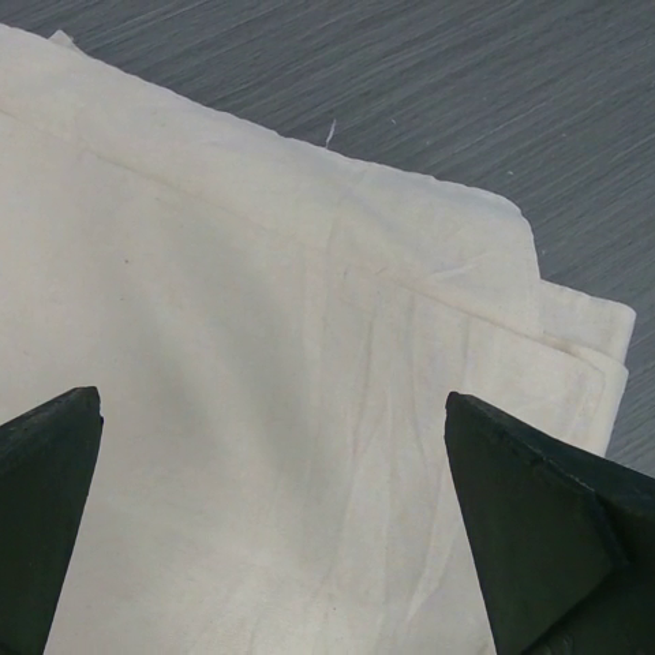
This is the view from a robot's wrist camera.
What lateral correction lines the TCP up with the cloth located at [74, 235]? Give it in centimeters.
Left 8.7 centimeters.
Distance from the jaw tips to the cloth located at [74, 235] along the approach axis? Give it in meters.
0.113 meters.
